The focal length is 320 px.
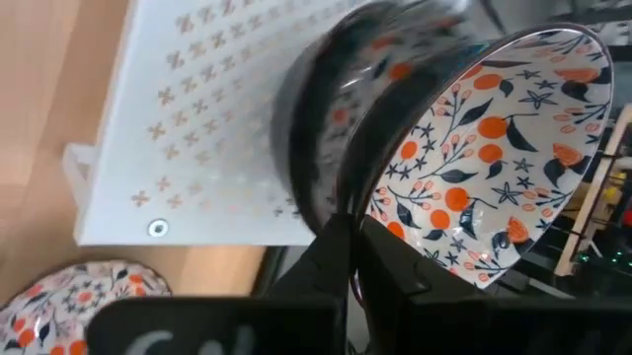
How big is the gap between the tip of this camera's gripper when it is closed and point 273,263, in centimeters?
34.3

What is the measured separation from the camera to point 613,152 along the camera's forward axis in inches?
90.88

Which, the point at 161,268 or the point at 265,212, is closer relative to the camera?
the point at 265,212

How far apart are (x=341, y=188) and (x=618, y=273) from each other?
315.7 centimetres

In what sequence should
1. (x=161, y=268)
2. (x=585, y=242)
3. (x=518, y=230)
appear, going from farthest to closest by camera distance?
(x=585, y=242) → (x=161, y=268) → (x=518, y=230)

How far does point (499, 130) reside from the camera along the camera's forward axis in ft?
0.525

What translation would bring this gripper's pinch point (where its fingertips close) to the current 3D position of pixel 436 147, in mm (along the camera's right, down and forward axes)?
(51, -35, 54)

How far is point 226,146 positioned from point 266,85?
45 mm

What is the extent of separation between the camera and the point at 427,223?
169mm

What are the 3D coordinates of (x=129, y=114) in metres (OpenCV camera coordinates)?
(-0.087, -0.030, 0.148)

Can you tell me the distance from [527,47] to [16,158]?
12.91 inches

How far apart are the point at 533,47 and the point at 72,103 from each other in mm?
307

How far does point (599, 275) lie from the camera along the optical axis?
235.7 centimetres

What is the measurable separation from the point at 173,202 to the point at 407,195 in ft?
0.409

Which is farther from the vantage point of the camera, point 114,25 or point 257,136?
point 114,25

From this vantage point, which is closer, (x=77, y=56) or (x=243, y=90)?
(x=243, y=90)

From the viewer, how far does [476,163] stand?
16.8cm

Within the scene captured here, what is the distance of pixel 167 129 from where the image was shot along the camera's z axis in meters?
0.162

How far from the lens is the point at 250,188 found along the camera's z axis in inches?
8.06

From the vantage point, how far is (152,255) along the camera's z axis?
12.67 inches

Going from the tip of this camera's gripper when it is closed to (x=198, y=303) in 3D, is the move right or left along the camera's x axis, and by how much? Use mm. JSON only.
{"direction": "left", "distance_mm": 23}

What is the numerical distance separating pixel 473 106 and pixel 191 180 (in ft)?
0.497

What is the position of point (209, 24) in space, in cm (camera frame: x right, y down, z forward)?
(-5.5, -8.0, 16.4)

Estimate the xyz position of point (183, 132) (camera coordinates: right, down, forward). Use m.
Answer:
(-0.070, -0.024, 0.168)

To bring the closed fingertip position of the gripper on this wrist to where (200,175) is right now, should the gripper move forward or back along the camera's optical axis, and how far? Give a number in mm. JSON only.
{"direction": "forward", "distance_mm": 71}

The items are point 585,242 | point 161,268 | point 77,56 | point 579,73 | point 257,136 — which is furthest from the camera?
point 585,242

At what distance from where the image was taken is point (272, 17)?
0.188 m
